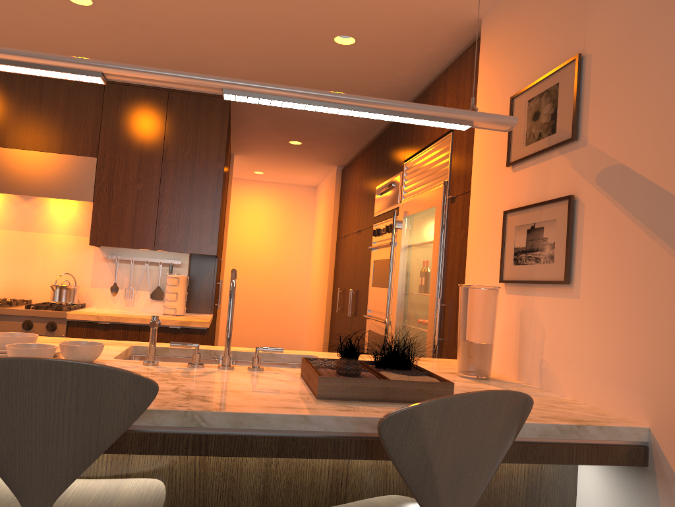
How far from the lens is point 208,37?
11.1ft

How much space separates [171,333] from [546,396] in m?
2.65

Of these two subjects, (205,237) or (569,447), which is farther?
(205,237)

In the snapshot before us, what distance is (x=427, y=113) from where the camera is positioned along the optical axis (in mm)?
2052

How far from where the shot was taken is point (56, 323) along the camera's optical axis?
3735 mm

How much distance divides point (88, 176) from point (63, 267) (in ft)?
2.45

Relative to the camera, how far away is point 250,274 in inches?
319

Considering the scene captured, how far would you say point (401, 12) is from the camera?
2899 millimetres

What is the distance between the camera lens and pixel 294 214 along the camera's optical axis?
8256 mm

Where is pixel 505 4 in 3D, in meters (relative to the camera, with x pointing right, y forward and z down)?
(0.76, 2.64, -1.12)

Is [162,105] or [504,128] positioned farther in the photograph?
[162,105]

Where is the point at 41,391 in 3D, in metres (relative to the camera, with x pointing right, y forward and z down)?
(-0.56, 1.10, 0.26)

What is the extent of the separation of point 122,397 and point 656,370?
131 centimetres

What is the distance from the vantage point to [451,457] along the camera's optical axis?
109 centimetres

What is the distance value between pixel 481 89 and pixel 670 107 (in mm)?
1346

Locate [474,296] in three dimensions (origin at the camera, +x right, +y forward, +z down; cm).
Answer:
(51, 218, 16)

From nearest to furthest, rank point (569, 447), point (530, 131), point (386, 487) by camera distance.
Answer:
point (569, 447), point (386, 487), point (530, 131)

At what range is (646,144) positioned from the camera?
1639mm

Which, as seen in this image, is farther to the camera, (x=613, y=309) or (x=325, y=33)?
(x=325, y=33)

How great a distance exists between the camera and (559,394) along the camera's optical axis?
6.43 feet

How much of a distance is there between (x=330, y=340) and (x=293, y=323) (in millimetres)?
1750

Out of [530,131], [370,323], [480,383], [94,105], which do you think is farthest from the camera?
[370,323]

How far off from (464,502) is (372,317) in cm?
341
